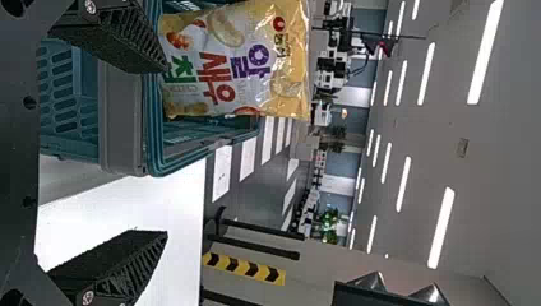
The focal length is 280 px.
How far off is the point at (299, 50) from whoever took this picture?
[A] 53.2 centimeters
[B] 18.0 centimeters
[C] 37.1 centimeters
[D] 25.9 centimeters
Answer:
[C]
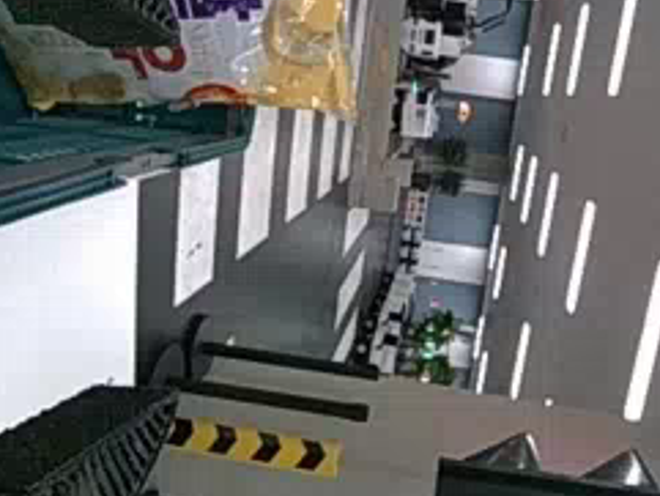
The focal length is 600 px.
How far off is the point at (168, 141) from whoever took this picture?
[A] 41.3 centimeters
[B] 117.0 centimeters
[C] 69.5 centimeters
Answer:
[A]
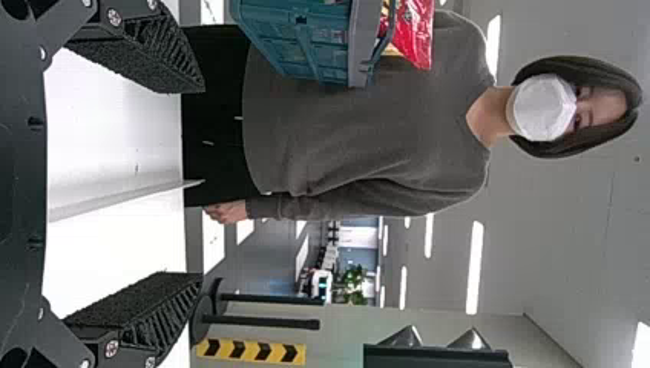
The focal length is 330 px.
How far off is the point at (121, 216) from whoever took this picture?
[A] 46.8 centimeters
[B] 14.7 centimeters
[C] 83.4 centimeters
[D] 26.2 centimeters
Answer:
[A]
